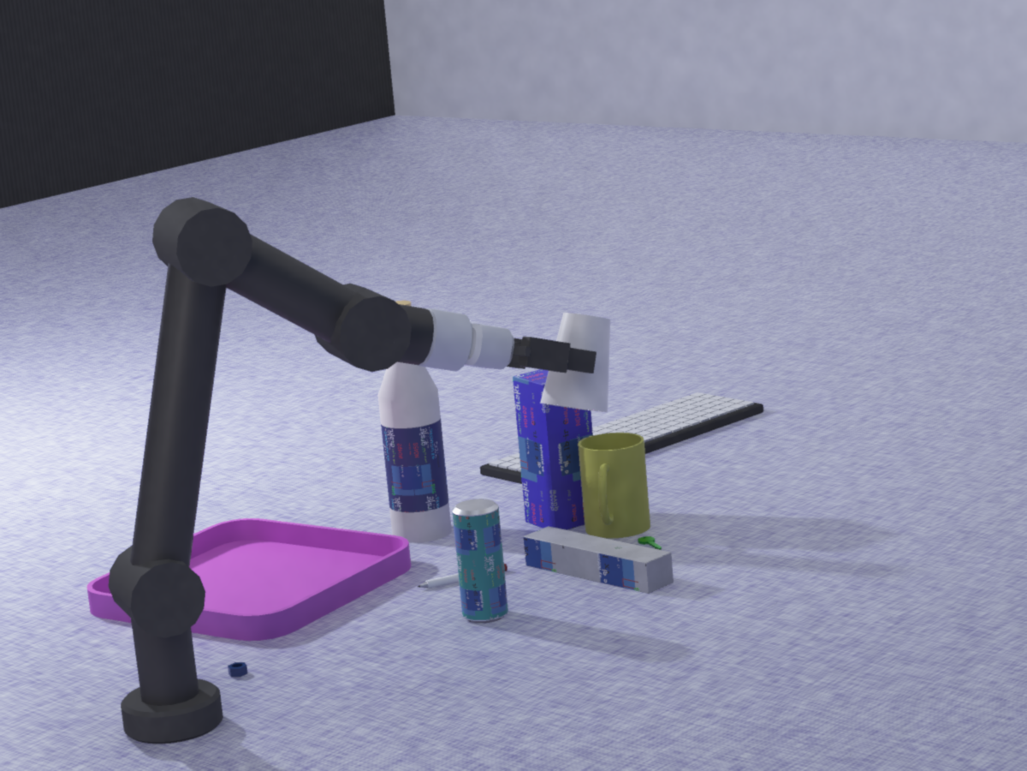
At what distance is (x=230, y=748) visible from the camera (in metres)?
2.59

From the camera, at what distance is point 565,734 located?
255.0 cm

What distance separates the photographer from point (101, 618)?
9.931ft

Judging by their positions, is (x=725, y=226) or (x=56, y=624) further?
(x=725, y=226)

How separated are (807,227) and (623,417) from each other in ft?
4.65

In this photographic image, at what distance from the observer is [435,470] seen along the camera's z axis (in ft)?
10.47

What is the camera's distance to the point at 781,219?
16.547 feet

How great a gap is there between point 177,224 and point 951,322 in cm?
186.9

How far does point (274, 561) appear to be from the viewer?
3172 millimetres

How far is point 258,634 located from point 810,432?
97.7cm

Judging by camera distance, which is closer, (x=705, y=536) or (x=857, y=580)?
(x=857, y=580)

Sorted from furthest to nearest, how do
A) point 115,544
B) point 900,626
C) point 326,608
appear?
point 115,544 > point 326,608 > point 900,626

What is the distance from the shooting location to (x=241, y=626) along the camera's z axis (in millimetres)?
2902

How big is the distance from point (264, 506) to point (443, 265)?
1543mm

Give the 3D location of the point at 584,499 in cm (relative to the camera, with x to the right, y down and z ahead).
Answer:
(8.9, 14.2, 316.8)

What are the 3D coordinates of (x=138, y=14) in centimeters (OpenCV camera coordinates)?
(-92.2, -91.0, 625.6)

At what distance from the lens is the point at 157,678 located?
2.62m
